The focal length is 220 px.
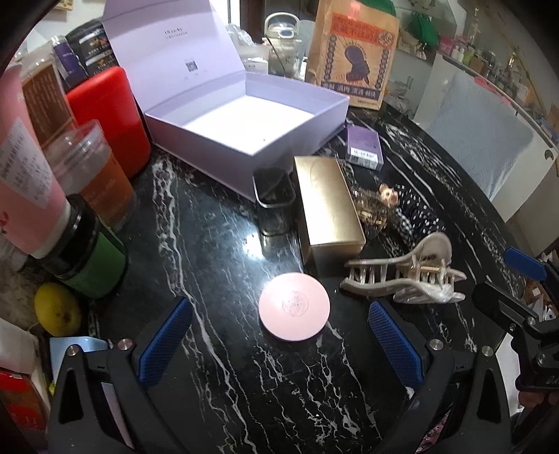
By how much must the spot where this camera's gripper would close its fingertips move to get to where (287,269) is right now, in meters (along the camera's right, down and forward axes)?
(0.007, -0.007, 0.049)

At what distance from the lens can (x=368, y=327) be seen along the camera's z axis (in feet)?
0.501

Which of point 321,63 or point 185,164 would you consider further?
point 321,63

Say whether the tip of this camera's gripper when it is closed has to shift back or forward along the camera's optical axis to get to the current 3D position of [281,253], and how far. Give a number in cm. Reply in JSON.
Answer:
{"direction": "forward", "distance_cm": 5.7}

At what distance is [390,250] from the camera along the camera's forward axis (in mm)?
192

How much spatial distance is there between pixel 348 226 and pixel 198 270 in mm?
130

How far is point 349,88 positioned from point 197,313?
0.446 meters

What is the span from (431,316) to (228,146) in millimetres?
246

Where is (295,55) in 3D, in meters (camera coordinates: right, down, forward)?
(0.043, -0.459, 0.398)

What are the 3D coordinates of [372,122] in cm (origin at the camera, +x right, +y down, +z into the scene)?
(17.9, -21.7, 33.9)

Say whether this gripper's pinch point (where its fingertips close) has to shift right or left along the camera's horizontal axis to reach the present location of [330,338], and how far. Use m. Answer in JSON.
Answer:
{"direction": "right", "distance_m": 0.040}

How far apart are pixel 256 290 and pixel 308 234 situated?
61 millimetres

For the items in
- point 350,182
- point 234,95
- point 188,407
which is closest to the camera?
point 188,407

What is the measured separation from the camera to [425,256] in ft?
0.430

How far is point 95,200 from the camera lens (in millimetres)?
149

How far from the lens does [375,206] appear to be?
187mm

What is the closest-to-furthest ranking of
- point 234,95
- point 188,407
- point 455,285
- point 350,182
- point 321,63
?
point 188,407
point 455,285
point 350,182
point 321,63
point 234,95

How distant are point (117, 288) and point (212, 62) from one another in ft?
1.251

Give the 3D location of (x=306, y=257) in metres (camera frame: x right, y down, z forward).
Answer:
(0.022, 0.017, 0.169)

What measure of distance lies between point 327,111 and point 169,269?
0.252 meters

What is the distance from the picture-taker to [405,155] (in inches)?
11.27

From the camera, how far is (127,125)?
0.189m

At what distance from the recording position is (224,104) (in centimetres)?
34.3

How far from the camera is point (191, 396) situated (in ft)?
0.387

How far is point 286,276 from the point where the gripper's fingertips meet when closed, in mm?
24

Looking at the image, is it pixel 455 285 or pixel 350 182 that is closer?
pixel 455 285

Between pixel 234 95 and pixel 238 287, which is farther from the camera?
pixel 234 95
